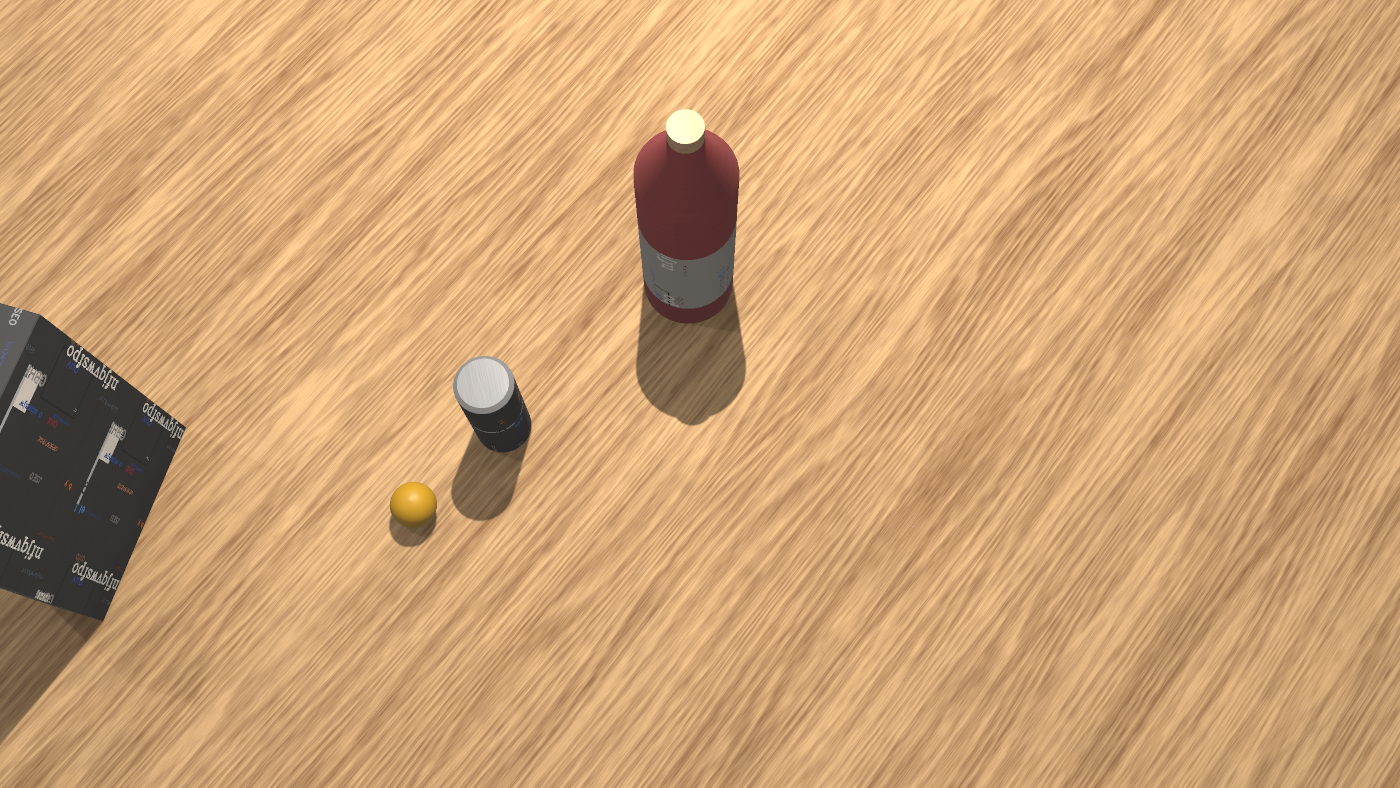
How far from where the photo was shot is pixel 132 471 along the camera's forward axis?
1200 mm

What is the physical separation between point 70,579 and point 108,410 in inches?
5.93

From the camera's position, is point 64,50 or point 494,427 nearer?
point 494,427

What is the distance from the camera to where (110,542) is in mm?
1196

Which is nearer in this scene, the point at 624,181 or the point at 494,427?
the point at 494,427

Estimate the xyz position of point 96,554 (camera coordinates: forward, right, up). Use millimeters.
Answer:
(1177, -531, -141)

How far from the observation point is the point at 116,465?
3.834 feet

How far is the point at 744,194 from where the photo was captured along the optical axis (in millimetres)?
1356

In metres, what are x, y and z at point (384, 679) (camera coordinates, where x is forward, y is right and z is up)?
(1.208, -0.285, -0.258)

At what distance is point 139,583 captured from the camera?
1.23 metres

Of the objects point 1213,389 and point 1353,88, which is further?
point 1353,88

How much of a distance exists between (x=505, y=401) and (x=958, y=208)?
51.2 cm

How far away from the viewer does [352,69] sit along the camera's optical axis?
55.11 inches

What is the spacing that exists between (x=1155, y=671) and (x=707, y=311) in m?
0.53

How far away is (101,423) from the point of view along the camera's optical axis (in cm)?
112.5

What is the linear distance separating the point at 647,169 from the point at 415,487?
372mm

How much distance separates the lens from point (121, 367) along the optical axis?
1.30 metres

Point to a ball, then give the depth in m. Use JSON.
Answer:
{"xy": [413, 504], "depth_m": 1.214}
